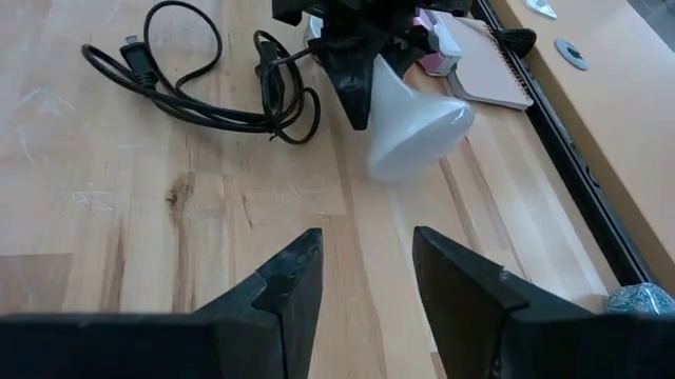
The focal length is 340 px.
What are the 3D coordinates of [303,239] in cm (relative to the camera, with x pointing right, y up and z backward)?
(-0.9, -1.4, -9.5)

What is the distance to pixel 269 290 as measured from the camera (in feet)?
0.218

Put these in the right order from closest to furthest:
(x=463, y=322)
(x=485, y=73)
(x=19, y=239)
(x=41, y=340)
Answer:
(x=41, y=340), (x=463, y=322), (x=19, y=239), (x=485, y=73)

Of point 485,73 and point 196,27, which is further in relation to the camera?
point 485,73

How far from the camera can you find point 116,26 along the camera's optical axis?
0.278m

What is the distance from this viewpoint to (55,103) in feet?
0.748

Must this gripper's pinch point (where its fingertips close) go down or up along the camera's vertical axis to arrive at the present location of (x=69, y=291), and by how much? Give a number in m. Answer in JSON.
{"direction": "down", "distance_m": 0.036}

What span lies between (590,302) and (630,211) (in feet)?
0.546

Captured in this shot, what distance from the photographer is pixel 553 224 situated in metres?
0.371

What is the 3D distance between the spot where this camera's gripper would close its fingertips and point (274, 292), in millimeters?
49

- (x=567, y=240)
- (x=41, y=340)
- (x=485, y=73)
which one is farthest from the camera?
(x=485, y=73)

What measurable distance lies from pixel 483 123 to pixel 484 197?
0.114 m

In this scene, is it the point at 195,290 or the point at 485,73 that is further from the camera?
the point at 485,73

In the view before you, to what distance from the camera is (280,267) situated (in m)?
0.077

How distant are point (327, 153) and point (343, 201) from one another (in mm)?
47

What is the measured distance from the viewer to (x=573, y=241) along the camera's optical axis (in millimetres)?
370

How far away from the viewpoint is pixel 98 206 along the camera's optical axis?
20.7cm

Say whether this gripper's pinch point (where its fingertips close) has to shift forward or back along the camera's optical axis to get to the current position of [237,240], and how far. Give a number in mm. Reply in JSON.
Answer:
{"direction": "forward", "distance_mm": 121}

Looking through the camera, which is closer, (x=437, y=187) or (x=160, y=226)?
(x=160, y=226)

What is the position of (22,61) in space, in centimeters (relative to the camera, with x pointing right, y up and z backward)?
(-21.4, 8.8, -23.4)

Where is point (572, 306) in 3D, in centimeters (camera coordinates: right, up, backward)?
(4.2, -2.1, -6.0)

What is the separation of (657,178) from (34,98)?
701mm

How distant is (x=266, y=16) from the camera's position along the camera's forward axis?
35.8cm

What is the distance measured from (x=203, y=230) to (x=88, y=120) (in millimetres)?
109

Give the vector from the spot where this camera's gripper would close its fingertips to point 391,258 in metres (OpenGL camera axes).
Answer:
(0.034, -0.035, -0.160)

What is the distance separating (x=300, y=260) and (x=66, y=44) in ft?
0.938

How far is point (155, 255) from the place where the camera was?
206mm
